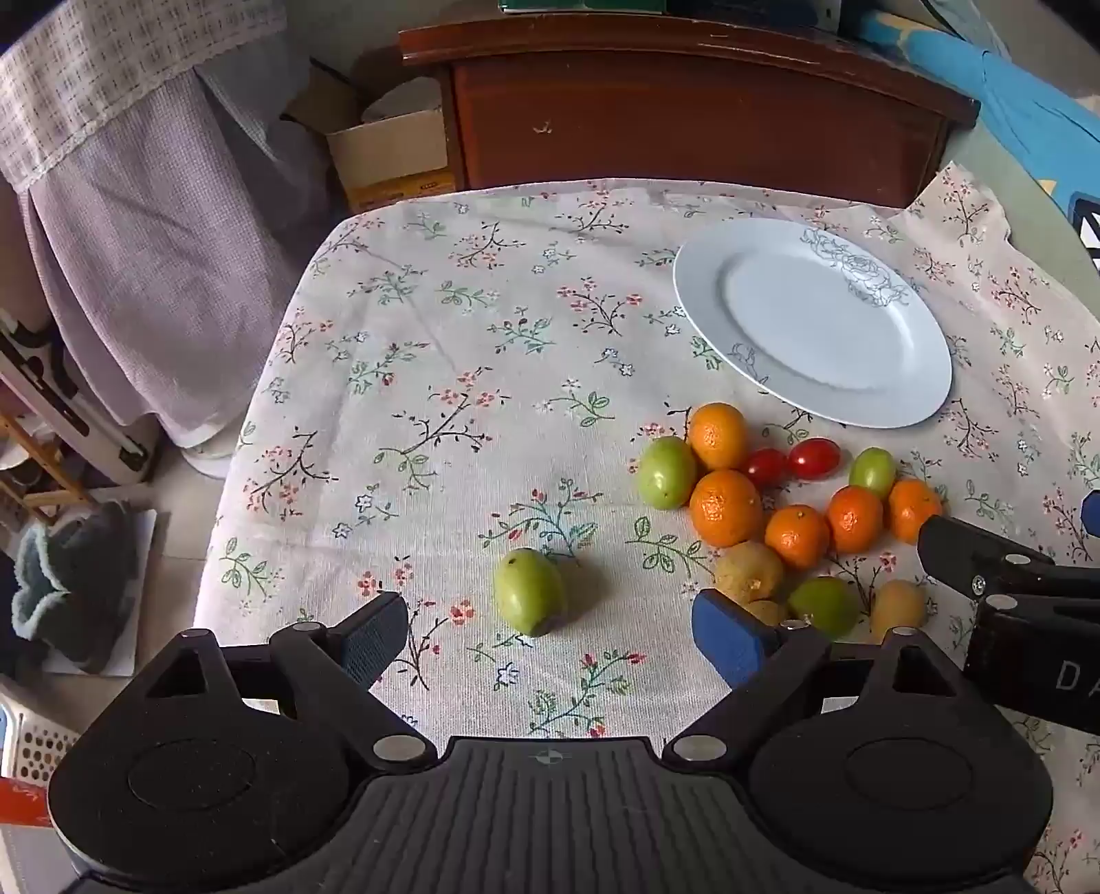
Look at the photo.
Input: Check this for me: is the green fruit seen at (529, 594) wider than 2 inches?
Output: Nope
Input: would the green fruit seen at (529, 594) travel farther from the camera or closer to it on its way to the flowered cloth seen at (475, 371)?
Output: Farther
Input: Direction in the image for moving the green fruit seen at (529, 594) to the flowered cloth seen at (475, 371)? Answer up or down.
Output: Up
